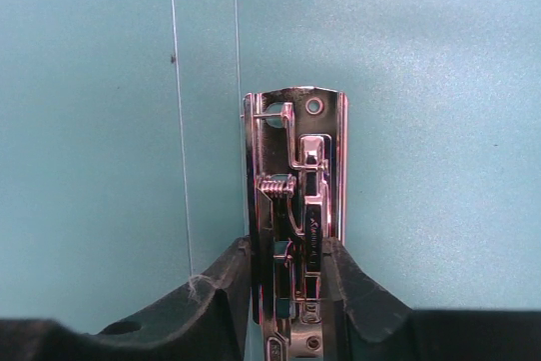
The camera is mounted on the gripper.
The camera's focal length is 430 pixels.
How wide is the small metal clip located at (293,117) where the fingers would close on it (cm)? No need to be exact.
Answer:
3 cm
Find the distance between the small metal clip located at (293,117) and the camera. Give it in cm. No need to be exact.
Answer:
13 cm
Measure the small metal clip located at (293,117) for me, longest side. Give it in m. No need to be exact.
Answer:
0.09 m
